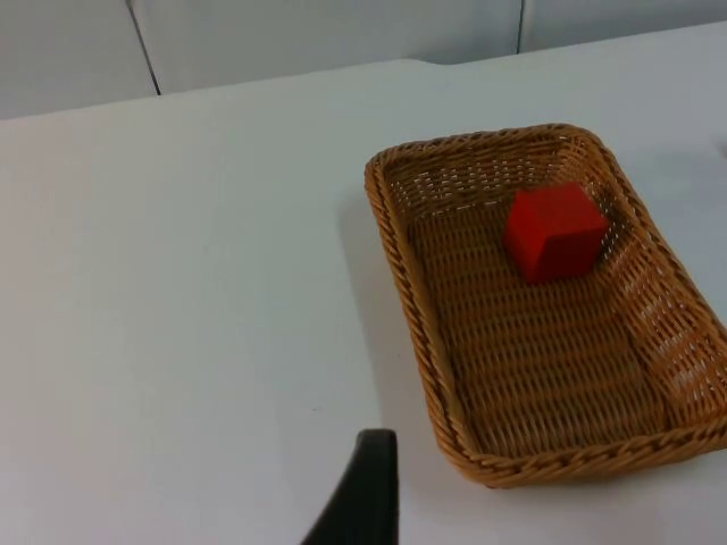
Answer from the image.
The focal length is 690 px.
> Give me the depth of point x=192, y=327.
0.523 m
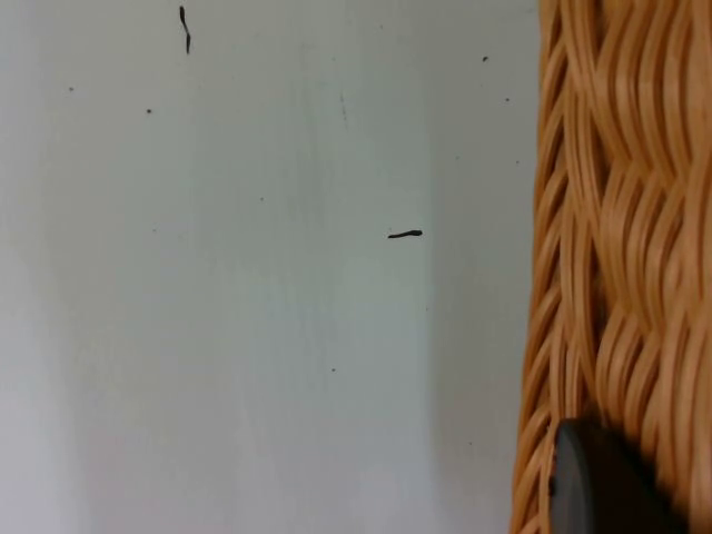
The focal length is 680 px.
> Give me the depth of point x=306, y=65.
0.222 m
